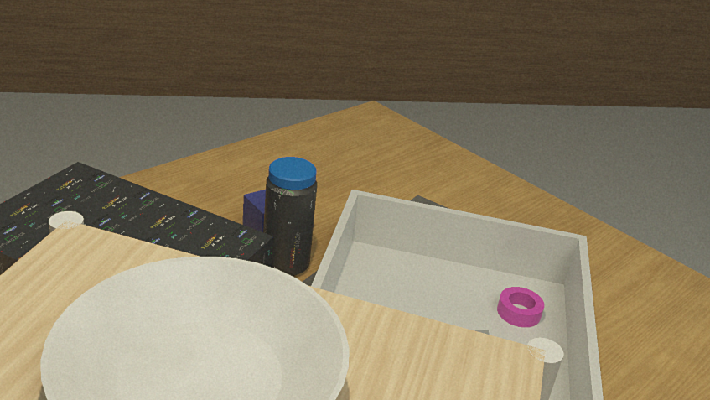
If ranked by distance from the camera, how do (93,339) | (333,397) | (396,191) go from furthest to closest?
(396,191), (93,339), (333,397)

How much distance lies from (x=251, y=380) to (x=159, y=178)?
0.77m

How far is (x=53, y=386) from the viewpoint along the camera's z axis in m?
0.34

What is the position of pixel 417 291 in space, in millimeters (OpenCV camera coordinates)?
(77, 112, 936)

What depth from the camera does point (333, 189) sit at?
113.0 centimetres

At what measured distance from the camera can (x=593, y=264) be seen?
103.7 cm

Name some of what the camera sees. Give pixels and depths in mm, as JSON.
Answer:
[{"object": "jar", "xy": [290, 212], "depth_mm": 886}]

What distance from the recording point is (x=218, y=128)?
2918 mm

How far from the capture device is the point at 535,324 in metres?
0.90

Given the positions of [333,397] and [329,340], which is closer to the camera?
[333,397]

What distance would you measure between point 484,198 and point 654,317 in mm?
309

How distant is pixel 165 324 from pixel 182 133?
2526 mm

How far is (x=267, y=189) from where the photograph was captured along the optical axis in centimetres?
88.8

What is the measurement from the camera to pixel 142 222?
90.2 cm

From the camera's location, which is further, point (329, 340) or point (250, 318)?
point (250, 318)

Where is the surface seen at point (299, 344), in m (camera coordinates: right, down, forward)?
(-0.029, 0.074, 0.395)

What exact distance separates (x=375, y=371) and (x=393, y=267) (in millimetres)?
575

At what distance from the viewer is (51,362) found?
0.35m
